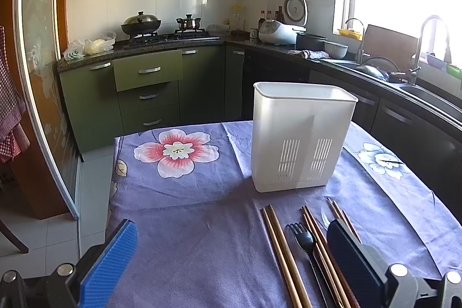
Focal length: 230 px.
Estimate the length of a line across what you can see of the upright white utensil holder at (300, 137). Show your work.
Physical size ≈ 16.2 cm
Edge pixels: (302, 188), (306, 83)
Size in pixels = √((306 - 302)² + (188 - 83)²) = 105 px
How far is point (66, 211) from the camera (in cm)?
109.5
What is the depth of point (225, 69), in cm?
173.0
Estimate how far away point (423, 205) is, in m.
0.314
